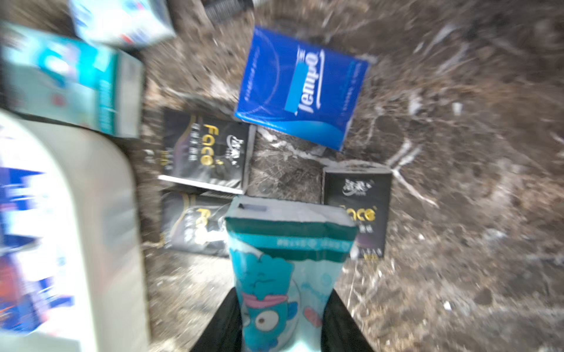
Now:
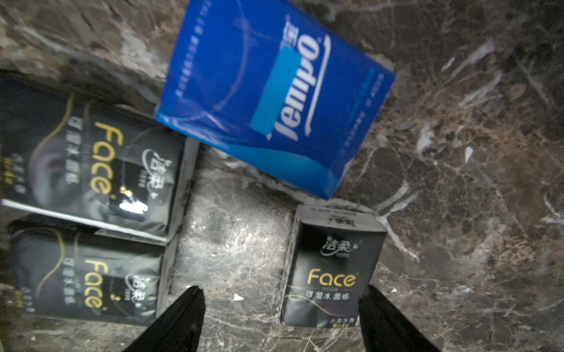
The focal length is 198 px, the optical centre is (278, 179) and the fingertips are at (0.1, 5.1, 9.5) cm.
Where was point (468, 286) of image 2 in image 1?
[499, 230]
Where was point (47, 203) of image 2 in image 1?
[180, 174]
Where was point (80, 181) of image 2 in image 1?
[197, 158]
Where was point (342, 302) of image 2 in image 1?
[368, 235]
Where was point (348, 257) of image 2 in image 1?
[365, 196]
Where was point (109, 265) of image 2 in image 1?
[210, 212]
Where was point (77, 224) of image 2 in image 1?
[194, 188]
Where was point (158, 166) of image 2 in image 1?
[236, 144]
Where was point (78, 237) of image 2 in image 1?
[194, 195]
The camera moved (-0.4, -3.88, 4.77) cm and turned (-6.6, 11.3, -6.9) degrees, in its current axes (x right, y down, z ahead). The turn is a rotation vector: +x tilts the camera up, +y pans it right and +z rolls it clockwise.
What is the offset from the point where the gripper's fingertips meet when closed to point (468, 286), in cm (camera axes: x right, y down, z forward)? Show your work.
Match in image 1: (499, 230)
Lens distortion: small
Corrected for the turn = (499, 230) rotated by (6.6, -11.3, 6.9) degrees = (418, 219)
Disparity in y = 219 - 286 = -67 px
Pixels from centre = 219 - 179 = 40 px
Depth = (focal length × move down - pixels from centre × move ahead) / disparity = (198 × (-3.88) - 40 × 4.77) / (-67) = (-768.24 - 190.8) / (-67) = -959.04 / (-67) = 14.3 cm
Right of the camera ≈ 13.8 cm
Down from the camera ≈ 7.2 cm
From the fingertips = (right, down, depth) - fingertips = (13.8, 7.2, 14.3) - (0.1, 5.1, 9.5) = (13.7, 2.1, 4.8) cm
If I closed now, would that point be between the fingertips? no
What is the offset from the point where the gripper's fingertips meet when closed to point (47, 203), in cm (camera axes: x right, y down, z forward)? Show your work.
Match in image 1: (180, 174)
Lens distortion: small
Corrected for the turn = (180, 174) rotated by (6.6, -11.3, 6.9) degrees = (127, 133)
Disparity in x = 127 - 47 = 80 px
Pixels from centre = 127 - 278 = -151 px
Depth = (focal length × move right - pixels from centre × move ahead) / disparity = (198 × (-0.4) - (-151) × 4.77) / 80 = (-79.2 - (-720.27)) / 80 = 641.07 / 80 = 8.0 cm
Right of the camera = (x - centre x) × depth / focal length = (47 - 278) × 8.0 / 198 = -9.3 cm
Down from the camera = (y - centre y) × depth / focal length = (203 - 179) × 8.0 / 198 = 1.0 cm
From the fingertips = (right, down, depth) - fingertips = (-9.3, 1.0, 8.0) - (0.1, 5.1, 9.5) = (-9.4, -4.1, -1.5) cm
If I closed now, would that point be between the fingertips? no
